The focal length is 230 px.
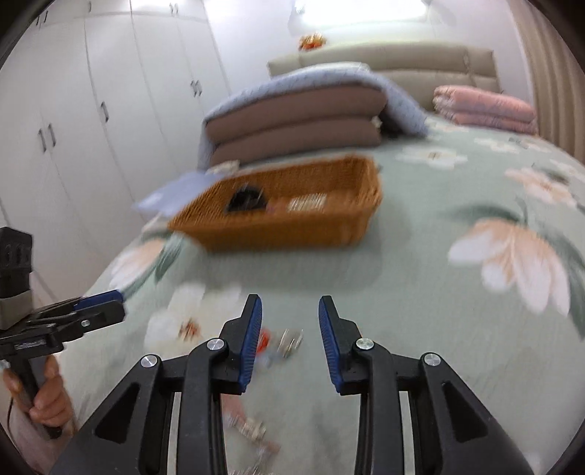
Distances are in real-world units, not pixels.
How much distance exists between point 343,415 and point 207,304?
0.598ft

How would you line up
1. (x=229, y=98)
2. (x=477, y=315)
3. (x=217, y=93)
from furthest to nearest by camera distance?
(x=217, y=93)
(x=229, y=98)
(x=477, y=315)

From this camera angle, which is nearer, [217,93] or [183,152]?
[183,152]

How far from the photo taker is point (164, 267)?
0.324 meters

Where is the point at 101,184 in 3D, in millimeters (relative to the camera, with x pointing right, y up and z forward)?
(-1000, 288, 853)

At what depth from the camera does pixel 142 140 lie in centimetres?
107.1

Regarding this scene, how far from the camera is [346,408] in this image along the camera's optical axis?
0.116m

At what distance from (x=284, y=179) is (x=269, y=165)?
0.336 metres

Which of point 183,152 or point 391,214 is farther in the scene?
point 183,152

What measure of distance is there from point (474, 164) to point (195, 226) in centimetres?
58.0

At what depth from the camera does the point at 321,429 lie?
0.107 m

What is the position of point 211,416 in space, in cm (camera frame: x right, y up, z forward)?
(-2.2, -4.9, 4.5)

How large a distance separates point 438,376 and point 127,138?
4.923ft

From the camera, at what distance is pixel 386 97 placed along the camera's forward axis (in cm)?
56.0

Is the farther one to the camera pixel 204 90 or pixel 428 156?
pixel 204 90

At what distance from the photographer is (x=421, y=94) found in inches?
47.30

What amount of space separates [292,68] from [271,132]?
1.211 meters

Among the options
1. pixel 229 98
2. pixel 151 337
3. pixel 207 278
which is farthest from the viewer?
pixel 229 98

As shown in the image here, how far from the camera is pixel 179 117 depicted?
1.323m

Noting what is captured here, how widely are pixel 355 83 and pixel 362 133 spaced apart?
0.169 m

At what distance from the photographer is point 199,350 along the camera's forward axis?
71 millimetres

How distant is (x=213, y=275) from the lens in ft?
0.907

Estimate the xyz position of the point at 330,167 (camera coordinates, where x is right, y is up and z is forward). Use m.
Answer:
(0.063, 0.116, 0.357)
